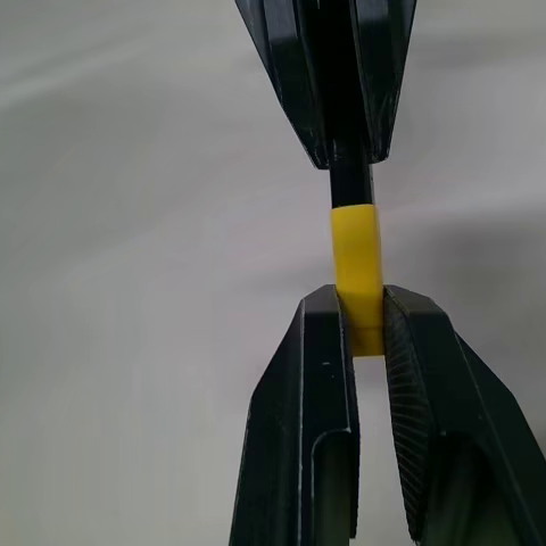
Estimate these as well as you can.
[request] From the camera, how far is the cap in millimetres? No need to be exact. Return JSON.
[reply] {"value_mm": 92}
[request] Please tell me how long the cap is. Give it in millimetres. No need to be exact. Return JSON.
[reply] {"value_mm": 31}
